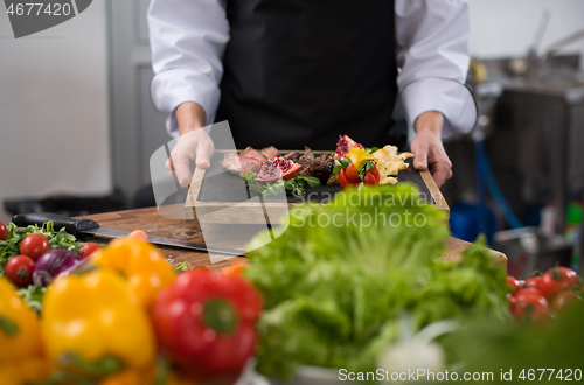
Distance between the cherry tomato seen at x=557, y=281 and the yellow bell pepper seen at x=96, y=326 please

43.0 centimetres

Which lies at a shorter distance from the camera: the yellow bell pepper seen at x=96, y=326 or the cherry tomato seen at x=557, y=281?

the yellow bell pepper

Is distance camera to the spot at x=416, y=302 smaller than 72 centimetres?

yes

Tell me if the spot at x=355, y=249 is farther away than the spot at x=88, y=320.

yes

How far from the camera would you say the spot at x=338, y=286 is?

41.8 centimetres

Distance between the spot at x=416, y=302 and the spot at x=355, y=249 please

6.8 centimetres

